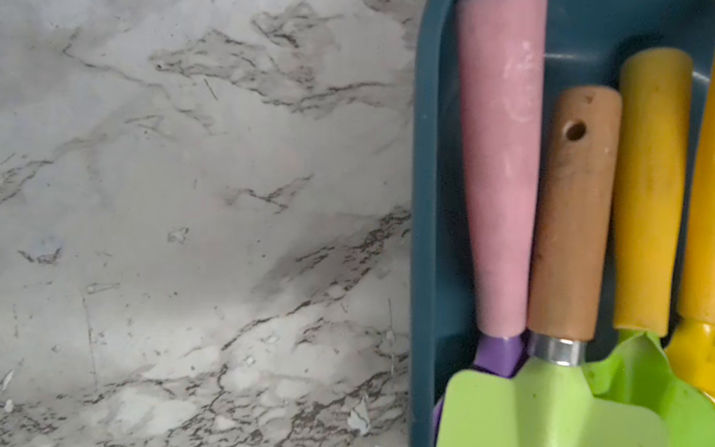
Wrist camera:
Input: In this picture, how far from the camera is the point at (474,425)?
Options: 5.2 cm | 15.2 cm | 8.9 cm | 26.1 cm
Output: 15.2 cm
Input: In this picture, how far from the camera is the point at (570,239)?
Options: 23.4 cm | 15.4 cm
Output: 15.4 cm
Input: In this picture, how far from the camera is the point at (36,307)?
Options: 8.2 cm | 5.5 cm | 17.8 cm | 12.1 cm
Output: 17.8 cm
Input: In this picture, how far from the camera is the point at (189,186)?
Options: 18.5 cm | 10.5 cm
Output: 18.5 cm
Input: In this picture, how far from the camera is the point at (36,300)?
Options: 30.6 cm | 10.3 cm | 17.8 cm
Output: 17.8 cm
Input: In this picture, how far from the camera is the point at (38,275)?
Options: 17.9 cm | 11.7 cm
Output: 17.9 cm
